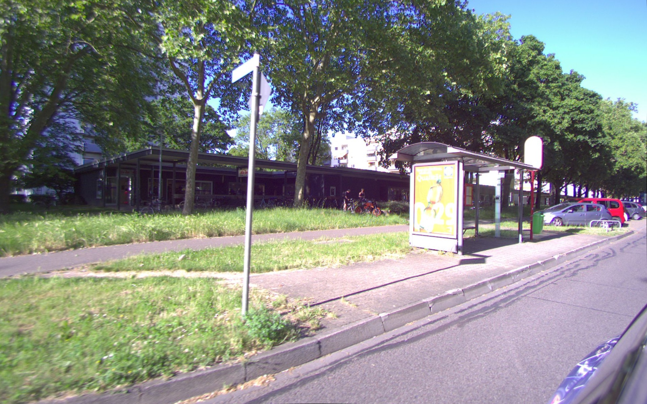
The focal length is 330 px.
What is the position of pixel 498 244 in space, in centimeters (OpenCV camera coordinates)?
(525, 131, 980)

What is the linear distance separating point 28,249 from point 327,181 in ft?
83.1

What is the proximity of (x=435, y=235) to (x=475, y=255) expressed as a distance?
1.07 metres

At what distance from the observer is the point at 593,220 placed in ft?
56.7

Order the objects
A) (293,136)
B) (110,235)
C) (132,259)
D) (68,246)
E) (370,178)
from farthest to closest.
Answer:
(370,178)
(293,136)
(110,235)
(68,246)
(132,259)

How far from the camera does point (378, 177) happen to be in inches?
1435

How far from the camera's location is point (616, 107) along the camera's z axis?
6256 centimetres

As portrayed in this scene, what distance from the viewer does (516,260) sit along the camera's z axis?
7521 mm

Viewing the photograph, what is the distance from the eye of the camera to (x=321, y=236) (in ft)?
33.5

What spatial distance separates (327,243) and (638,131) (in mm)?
74639

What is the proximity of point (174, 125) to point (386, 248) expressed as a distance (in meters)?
57.3

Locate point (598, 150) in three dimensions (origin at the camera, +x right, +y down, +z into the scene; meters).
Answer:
(23.46, -3.84, 28.07)

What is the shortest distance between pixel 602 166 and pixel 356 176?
26.7 m

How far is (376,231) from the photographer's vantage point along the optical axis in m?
11.5

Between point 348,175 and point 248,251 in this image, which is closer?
point 248,251

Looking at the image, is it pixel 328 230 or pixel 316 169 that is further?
pixel 316 169

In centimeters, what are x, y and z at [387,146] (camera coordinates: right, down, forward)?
(581, -420, 2851)

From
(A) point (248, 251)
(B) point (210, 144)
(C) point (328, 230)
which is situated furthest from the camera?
(B) point (210, 144)

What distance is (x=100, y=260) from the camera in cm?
637

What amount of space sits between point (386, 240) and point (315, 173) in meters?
23.8

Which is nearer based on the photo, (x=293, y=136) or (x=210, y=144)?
(x=293, y=136)

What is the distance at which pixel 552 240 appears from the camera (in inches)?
443

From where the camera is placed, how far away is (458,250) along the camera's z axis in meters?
8.49
